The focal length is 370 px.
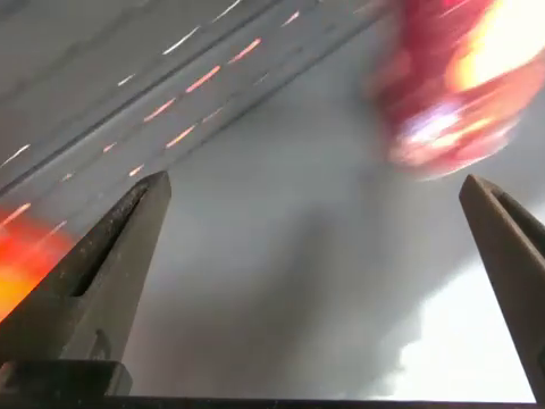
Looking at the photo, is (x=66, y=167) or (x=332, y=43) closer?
(x=66, y=167)

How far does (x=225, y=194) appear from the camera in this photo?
0.213m

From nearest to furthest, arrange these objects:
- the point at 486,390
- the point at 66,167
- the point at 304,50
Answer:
1. the point at 486,390
2. the point at 66,167
3. the point at 304,50

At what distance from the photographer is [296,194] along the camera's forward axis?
0.206 m

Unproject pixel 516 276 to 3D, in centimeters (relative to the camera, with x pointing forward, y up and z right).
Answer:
(9.3, -1.9, 6.3)

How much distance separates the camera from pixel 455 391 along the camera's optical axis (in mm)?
156

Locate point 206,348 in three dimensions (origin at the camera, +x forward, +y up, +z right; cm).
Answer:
(18.2, -7.1, -3.2)

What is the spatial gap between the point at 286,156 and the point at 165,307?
0.347 feet

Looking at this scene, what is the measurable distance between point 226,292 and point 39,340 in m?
0.125

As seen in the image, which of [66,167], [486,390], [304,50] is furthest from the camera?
[304,50]

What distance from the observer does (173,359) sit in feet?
0.600

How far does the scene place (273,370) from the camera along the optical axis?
6.78 inches

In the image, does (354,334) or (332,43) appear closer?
(354,334)

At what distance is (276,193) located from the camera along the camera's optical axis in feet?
0.682

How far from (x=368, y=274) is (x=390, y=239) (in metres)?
0.022

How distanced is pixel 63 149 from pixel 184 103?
0.203 feet

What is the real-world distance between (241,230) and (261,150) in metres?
0.050

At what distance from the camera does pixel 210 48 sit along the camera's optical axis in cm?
18.1

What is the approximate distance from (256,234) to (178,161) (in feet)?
0.225

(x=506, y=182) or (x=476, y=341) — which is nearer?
(x=476, y=341)

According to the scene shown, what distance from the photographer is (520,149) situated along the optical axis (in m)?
0.199

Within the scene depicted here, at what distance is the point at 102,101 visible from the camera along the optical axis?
16.9 cm

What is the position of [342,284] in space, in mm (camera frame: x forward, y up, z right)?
(183, -40, 35)
